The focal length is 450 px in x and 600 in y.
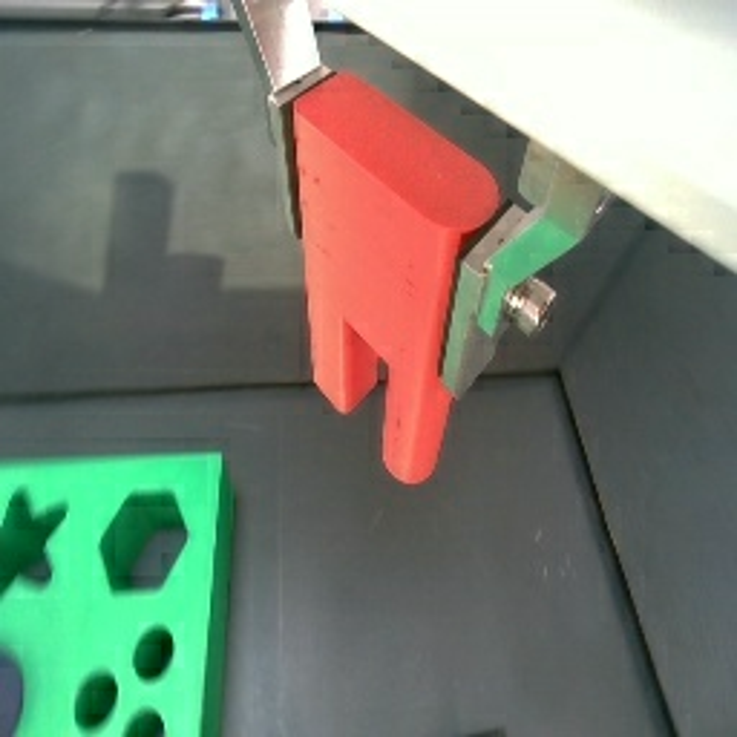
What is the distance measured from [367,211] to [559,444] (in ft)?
1.052

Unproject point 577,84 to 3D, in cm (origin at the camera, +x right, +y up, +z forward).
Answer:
(3.3, 3.3, 6.8)

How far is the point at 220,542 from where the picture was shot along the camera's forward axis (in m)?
0.293

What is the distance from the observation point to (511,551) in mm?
339

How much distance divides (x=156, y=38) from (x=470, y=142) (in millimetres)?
245

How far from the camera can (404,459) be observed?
0.564ft

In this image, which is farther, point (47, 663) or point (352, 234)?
point (47, 663)

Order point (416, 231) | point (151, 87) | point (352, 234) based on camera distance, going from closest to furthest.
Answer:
1. point (416, 231)
2. point (352, 234)
3. point (151, 87)

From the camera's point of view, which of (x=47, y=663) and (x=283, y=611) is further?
(x=283, y=611)

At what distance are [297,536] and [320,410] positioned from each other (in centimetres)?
8.4

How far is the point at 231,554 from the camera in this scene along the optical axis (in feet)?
1.068

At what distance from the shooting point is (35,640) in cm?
24.9

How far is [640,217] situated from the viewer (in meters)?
0.386

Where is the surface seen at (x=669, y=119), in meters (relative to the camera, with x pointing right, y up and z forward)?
(0.043, 0.026, 0.062)

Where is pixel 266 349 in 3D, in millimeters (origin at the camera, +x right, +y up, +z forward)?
(-78, 12, 376)

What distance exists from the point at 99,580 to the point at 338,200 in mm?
241

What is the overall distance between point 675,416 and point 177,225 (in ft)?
1.295

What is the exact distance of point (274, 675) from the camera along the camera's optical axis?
0.293m

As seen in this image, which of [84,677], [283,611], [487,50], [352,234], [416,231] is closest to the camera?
[487,50]

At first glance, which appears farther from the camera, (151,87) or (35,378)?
(35,378)

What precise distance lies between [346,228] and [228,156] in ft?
0.832

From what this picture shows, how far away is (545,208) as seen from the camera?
0.302ft

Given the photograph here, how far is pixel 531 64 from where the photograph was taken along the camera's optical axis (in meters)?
0.072
